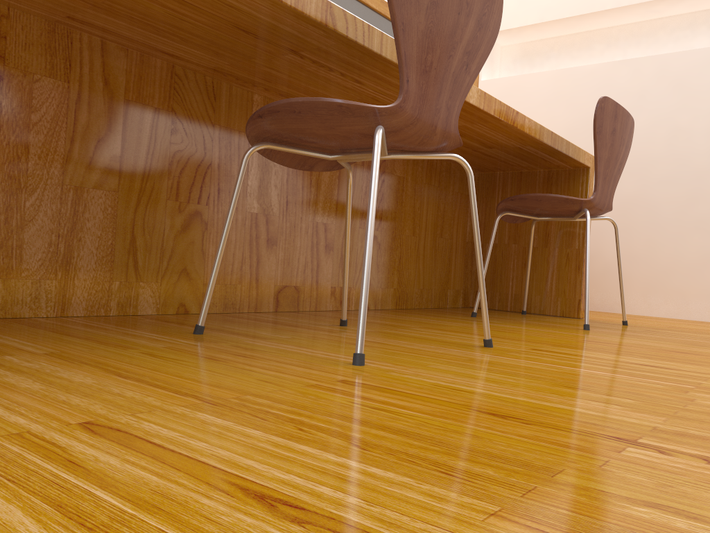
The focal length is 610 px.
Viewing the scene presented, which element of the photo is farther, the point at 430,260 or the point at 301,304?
the point at 430,260

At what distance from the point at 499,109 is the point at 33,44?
1105 millimetres

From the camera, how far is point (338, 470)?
0.41 m

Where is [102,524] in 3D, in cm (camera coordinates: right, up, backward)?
(-13, -13, -31)

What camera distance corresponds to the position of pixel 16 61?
111 centimetres

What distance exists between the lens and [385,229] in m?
2.03

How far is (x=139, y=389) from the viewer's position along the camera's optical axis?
61 centimetres

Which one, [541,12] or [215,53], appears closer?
[215,53]

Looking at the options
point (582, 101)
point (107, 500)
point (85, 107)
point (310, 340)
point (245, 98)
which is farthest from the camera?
point (582, 101)

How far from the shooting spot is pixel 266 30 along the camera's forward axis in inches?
44.3

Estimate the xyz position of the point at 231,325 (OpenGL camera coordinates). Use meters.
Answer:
(-0.25, -0.12, -1.26)

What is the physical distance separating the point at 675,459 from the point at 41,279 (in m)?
1.09

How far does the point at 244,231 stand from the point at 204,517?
1.27 meters

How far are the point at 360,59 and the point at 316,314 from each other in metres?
0.71

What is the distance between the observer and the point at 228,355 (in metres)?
0.87

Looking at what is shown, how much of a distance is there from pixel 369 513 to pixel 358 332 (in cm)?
52

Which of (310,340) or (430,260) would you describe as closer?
(310,340)

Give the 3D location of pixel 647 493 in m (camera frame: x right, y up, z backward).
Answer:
(0.19, -0.15, -0.41)

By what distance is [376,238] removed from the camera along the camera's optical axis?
6.57 feet

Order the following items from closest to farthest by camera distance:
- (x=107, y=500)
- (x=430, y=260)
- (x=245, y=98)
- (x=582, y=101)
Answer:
(x=107, y=500)
(x=245, y=98)
(x=430, y=260)
(x=582, y=101)

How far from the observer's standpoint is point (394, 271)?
82.4 inches

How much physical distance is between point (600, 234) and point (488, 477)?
9.16ft

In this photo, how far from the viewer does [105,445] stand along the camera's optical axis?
43 centimetres
